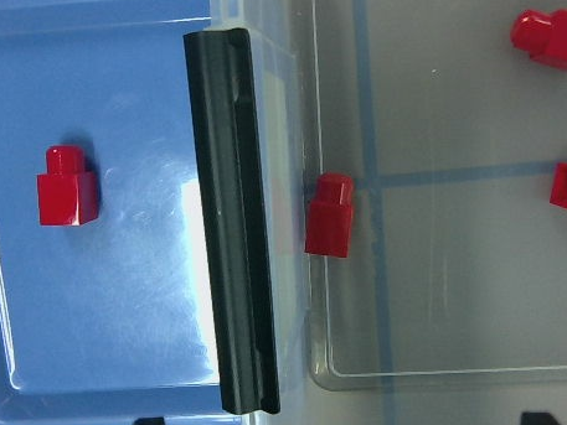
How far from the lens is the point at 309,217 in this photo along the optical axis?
38.4 cm

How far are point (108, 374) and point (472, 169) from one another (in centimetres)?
31.4

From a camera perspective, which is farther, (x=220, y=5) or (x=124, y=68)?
(x=124, y=68)

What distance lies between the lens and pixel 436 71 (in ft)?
1.313

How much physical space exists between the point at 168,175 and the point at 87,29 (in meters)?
0.116

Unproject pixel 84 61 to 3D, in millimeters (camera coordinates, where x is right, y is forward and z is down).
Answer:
(-142, 415, -108)

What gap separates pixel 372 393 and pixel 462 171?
180mm

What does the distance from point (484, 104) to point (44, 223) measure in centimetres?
31.6

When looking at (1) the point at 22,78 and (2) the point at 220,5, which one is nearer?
(2) the point at 220,5

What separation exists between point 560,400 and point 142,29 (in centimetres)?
41.1

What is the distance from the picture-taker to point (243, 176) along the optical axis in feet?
0.796

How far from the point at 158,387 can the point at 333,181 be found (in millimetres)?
212

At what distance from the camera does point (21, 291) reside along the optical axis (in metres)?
0.441

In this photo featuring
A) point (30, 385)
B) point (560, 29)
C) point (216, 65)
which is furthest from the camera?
point (30, 385)

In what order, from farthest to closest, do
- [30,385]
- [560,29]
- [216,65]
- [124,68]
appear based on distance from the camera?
[30,385] → [124,68] → [560,29] → [216,65]

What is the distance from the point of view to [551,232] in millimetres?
411

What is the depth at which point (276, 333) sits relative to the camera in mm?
253

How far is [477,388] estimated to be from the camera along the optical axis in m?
0.431

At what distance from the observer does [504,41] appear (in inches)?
15.52

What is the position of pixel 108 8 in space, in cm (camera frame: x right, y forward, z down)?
(-11.7, 39.0, -13.7)

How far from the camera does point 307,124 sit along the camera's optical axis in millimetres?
409

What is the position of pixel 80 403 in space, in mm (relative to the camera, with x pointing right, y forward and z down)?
(-155, 441, 146)

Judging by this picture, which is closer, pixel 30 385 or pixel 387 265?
pixel 387 265
